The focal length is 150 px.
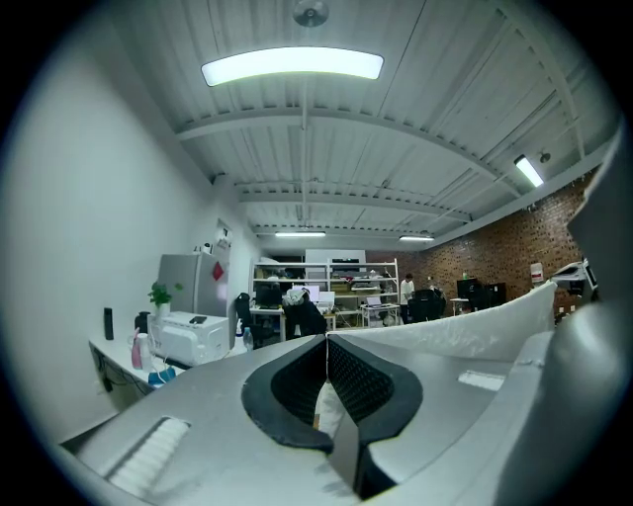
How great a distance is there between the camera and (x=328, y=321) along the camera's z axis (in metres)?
3.155

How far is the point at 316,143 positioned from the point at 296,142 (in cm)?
23.9

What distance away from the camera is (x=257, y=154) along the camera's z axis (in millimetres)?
1640

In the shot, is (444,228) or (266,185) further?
(444,228)

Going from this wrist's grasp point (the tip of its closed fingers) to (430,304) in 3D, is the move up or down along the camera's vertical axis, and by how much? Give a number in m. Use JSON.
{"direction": "down", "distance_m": 0.649}

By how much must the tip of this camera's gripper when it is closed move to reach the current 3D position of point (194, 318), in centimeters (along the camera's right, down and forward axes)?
(-73.5, 30.7, 56.2)

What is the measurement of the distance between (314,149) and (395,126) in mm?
982

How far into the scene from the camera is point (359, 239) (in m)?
4.503

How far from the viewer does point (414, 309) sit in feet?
6.408

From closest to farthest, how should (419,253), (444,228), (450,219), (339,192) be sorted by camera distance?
(339,192) → (450,219) → (444,228) → (419,253)

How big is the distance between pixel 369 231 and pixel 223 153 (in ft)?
12.632

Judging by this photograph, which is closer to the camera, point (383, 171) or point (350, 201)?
point (383, 171)

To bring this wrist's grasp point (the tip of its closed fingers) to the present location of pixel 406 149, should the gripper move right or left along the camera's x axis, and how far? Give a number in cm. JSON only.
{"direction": "right", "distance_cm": 109.1}

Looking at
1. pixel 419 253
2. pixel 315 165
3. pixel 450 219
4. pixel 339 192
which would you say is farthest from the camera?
pixel 419 253

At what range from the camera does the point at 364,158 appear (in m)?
1.739

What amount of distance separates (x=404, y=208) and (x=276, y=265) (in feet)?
10.663

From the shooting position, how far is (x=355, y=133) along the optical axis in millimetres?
1382

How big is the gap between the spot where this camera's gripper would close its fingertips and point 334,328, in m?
2.813

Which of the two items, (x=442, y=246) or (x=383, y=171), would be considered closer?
(x=383, y=171)

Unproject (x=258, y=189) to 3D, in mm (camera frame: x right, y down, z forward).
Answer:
(-1077, -1190, 2371)

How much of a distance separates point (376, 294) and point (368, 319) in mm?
728

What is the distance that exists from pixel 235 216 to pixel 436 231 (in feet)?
17.895

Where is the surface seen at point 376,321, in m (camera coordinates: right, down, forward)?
(1.469, 1.698, 3.561)

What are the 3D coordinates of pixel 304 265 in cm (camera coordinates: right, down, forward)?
(-39.9, 21.9, 372.6)

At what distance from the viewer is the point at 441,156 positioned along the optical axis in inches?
57.76

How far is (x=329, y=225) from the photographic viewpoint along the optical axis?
13.022 feet

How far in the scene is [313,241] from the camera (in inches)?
171.56
